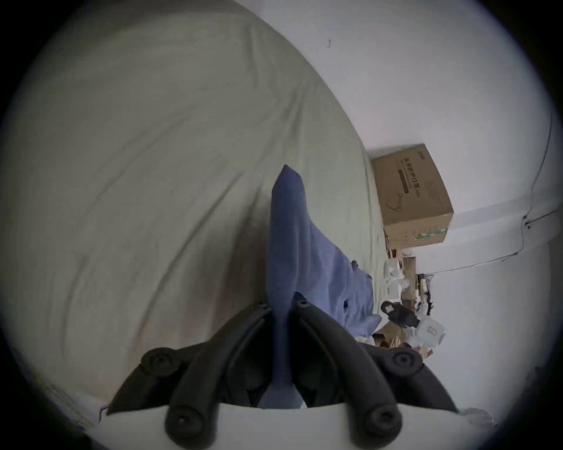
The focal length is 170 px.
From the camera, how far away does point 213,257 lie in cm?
13.1

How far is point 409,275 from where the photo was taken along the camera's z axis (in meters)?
1.487

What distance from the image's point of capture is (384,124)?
85.3 centimetres

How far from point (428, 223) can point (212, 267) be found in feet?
3.856

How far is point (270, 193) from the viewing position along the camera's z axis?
19.3 centimetres

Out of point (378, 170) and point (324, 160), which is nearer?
point (324, 160)

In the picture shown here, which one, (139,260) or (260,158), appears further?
(260,158)

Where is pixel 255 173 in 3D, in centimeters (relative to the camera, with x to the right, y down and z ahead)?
(-2.9, -6.0, 18.2)

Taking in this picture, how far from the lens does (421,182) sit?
32.43 inches

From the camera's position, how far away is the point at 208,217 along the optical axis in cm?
13.4

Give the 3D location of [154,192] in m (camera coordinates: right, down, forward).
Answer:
(-0.096, -0.025, 0.101)

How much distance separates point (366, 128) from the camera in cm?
91.7

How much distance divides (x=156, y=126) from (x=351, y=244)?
0.407 meters

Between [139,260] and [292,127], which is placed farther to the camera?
[292,127]

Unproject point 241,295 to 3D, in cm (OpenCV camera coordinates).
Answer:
(-3.7, 6.5, 14.3)

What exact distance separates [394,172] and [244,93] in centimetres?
119.3

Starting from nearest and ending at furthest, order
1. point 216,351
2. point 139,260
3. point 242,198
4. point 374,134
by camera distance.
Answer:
point 216,351
point 139,260
point 242,198
point 374,134

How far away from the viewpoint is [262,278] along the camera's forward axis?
0.537 feet

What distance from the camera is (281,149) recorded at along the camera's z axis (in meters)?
0.225

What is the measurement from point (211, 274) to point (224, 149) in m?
0.122

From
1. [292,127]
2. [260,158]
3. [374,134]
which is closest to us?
[260,158]

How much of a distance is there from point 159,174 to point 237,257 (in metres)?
0.099

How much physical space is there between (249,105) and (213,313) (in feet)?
0.831
